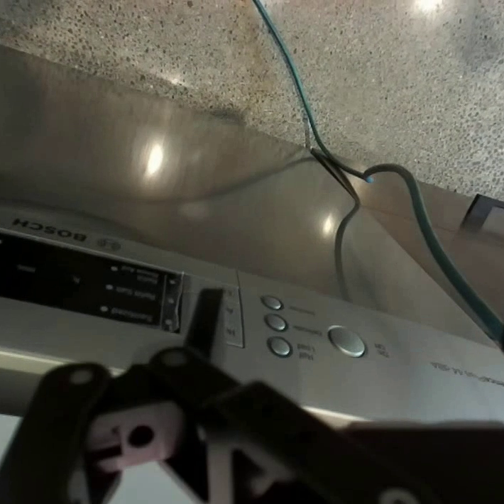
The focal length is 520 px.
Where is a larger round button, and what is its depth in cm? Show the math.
Location: (346, 341)
Edge pixels: (328, 329), (364, 353)
Span in pixels = √((364 - 328)² + (353 - 329)²) = 43 px
Physical span ≈ 2.2 cm
Distance from the camera = focal length · physical span / span in pixels = 520 · 2.2 / 43 = 26.6 cm
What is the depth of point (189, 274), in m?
0.268
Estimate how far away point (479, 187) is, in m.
1.078
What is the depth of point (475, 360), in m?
0.313
